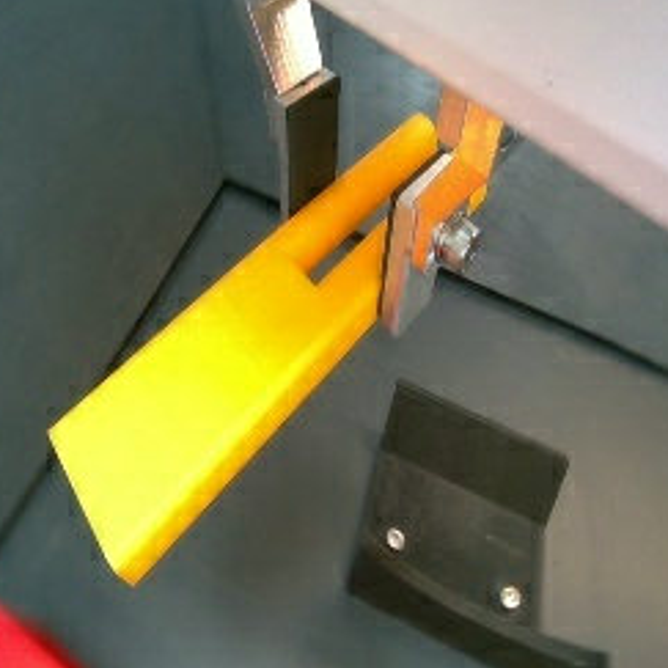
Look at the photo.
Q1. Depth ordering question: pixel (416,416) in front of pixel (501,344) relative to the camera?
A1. yes

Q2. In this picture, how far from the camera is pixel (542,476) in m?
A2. 0.289

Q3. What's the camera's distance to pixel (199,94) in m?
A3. 0.404

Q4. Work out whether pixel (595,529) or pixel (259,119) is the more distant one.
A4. pixel (259,119)

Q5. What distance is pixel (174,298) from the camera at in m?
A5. 0.361

